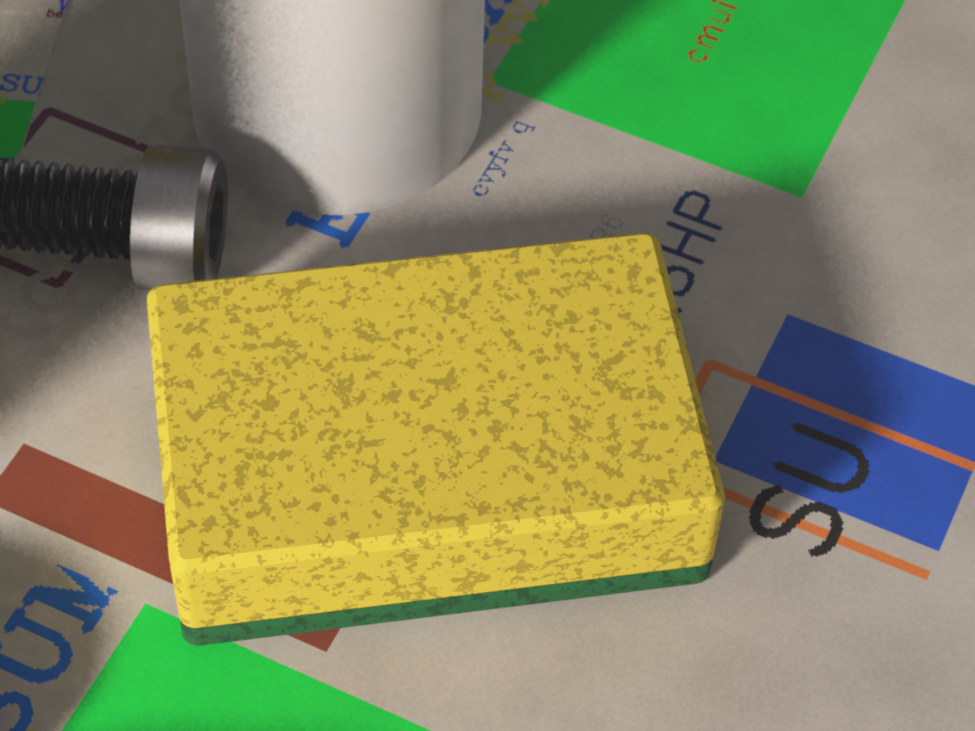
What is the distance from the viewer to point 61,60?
529 millimetres

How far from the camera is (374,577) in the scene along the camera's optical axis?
428 millimetres

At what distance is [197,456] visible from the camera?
42.9 cm

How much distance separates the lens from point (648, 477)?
16.88 inches

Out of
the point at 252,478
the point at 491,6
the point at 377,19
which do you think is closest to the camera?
the point at 252,478

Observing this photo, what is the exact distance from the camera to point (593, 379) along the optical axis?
44.2 centimetres

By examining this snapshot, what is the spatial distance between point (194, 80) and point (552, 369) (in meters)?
0.113

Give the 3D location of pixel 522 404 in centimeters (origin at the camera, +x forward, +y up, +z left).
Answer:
(43.8, -0.8, -0.7)

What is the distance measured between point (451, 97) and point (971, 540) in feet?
0.476

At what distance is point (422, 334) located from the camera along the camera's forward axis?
44.7cm

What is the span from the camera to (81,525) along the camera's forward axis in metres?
0.455

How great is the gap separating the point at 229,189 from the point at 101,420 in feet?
0.220

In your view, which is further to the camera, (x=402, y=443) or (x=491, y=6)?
(x=491, y=6)

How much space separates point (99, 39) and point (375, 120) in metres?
0.089

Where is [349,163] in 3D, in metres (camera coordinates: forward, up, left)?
(0.490, 0.044, 0.030)

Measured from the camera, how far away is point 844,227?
1.657ft

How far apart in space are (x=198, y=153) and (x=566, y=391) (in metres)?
0.097

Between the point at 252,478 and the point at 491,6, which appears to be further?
the point at 491,6

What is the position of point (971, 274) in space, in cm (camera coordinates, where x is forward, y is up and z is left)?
(49.8, 2.0, -10.6)

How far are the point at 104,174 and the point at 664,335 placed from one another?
0.414ft

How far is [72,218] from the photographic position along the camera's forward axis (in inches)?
18.66

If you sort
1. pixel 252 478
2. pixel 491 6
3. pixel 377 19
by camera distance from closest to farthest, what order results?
pixel 252 478 < pixel 377 19 < pixel 491 6
